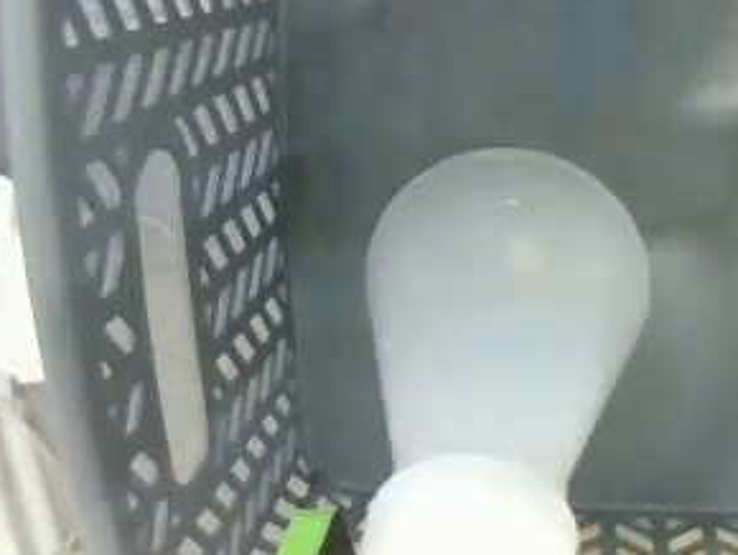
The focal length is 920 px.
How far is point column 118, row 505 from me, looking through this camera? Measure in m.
Around 0.197 meters.

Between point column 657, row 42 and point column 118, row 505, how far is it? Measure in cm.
18.6 centimeters or so.

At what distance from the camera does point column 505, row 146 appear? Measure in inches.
Estimated at 10.5 inches.

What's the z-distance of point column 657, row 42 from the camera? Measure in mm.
It's roughly 245 millimeters from the lens.

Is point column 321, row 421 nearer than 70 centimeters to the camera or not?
Yes.

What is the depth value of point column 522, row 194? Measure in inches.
About 9.7 inches from the camera.

